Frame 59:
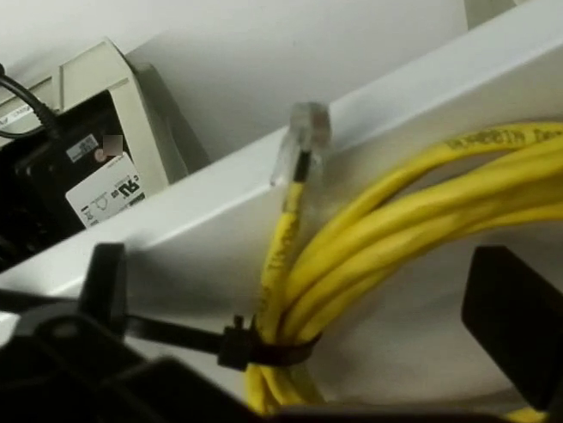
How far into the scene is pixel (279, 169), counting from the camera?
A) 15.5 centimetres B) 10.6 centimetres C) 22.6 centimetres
A
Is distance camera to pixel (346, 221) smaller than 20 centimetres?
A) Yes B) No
A
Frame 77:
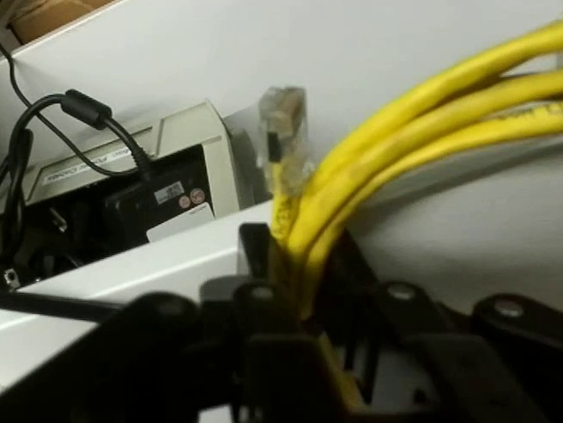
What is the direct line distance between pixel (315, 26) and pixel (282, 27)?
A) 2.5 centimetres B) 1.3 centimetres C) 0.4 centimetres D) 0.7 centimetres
A
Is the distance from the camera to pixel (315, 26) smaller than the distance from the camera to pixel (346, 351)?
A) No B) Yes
A
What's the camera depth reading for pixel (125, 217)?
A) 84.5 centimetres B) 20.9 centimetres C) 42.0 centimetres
C
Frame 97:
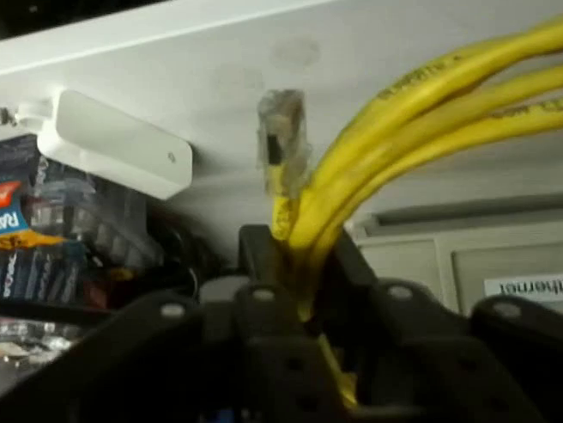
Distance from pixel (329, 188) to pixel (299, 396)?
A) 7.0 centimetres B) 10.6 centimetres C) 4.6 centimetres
A
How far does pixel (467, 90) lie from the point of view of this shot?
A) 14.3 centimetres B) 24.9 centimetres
A
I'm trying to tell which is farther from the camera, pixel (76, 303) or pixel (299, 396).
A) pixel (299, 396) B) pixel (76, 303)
B
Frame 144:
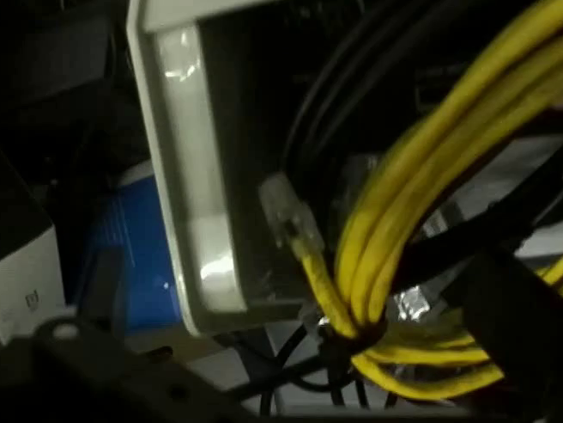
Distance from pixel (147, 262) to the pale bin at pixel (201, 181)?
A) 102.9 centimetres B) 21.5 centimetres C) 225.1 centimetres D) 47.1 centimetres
B
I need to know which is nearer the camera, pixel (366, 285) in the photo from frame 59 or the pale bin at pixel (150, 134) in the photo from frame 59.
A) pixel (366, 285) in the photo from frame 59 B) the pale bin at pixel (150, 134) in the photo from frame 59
A
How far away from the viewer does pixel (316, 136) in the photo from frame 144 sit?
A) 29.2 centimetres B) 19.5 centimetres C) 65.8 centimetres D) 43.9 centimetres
B
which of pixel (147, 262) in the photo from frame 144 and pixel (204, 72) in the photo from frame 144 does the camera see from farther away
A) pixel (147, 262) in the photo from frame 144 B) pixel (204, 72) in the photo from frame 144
A
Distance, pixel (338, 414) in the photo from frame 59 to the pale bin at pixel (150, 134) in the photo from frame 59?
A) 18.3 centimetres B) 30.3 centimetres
B
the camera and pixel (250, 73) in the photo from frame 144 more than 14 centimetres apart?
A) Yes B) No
A
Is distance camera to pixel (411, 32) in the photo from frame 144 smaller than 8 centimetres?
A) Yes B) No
B
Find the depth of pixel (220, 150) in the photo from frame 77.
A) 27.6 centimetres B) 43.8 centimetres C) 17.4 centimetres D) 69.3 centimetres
B
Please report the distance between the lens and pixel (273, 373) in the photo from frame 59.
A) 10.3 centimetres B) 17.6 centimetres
B
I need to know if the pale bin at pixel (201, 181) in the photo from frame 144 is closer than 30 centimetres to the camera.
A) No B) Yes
B
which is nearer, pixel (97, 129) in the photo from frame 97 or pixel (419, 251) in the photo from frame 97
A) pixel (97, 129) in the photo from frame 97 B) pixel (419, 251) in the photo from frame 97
A
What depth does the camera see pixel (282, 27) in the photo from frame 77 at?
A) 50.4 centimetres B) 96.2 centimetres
A
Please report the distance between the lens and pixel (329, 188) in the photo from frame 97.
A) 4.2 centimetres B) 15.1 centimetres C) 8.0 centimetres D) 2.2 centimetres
B
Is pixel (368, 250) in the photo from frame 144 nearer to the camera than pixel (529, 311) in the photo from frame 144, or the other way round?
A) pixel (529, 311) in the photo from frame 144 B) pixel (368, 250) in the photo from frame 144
A
